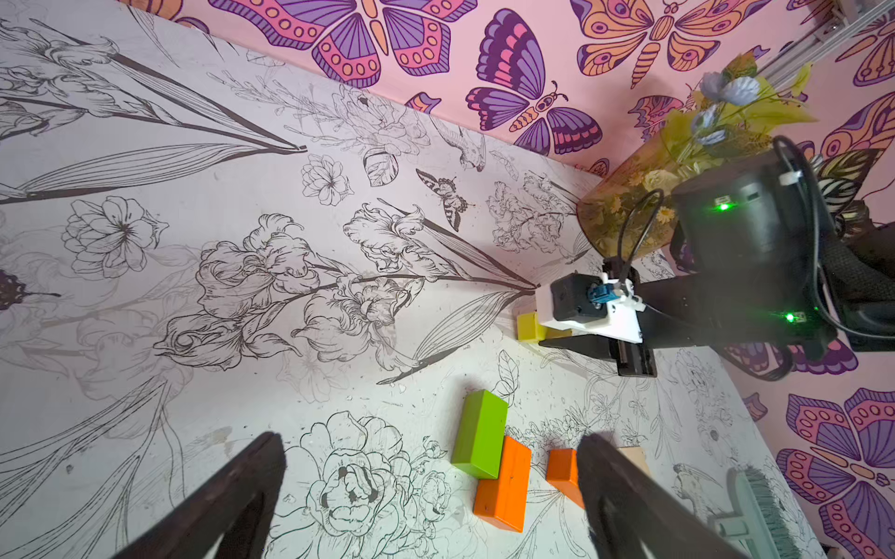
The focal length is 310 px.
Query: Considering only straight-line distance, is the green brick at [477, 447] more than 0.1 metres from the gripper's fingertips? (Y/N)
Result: Y.
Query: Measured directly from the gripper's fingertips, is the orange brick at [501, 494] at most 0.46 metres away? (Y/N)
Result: Y.
